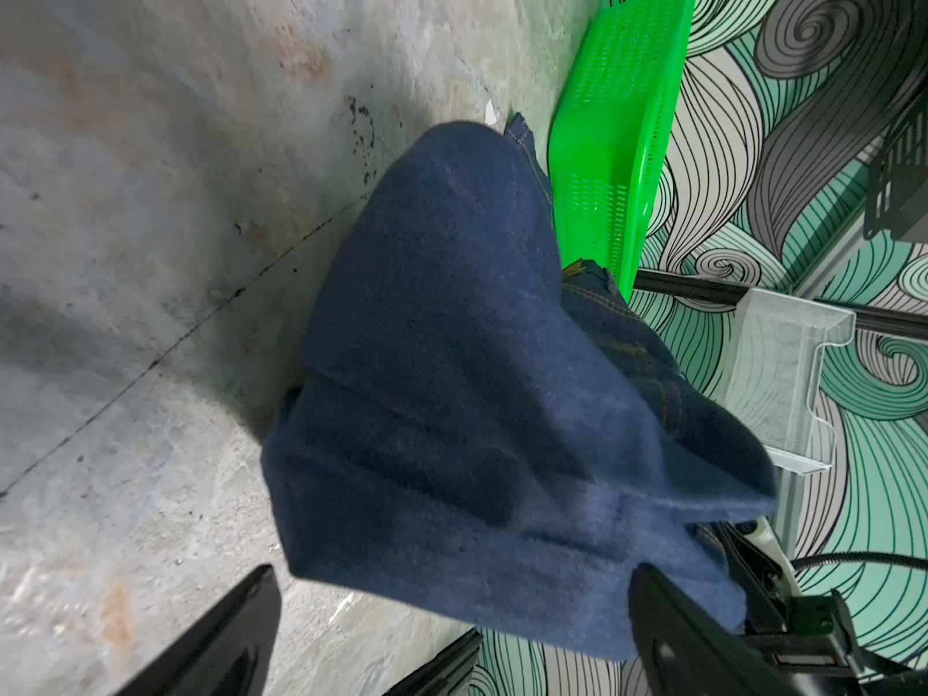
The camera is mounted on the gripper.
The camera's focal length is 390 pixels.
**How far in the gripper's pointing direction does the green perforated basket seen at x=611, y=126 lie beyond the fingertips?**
33.6 centimeters

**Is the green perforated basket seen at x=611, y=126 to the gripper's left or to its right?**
right

